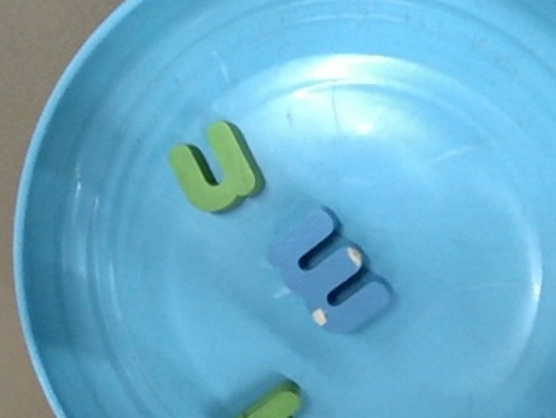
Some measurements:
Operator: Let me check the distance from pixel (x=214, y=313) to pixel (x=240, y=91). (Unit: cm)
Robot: 7.2 cm
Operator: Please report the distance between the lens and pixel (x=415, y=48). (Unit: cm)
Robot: 18.3 cm
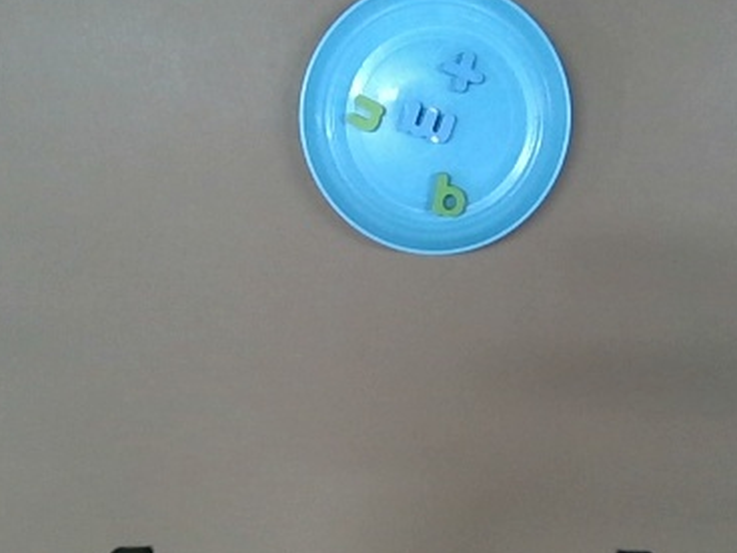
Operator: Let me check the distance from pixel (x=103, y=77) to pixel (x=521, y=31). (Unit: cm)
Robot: 31.9 cm
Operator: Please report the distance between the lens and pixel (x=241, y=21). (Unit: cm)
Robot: 59.9 cm
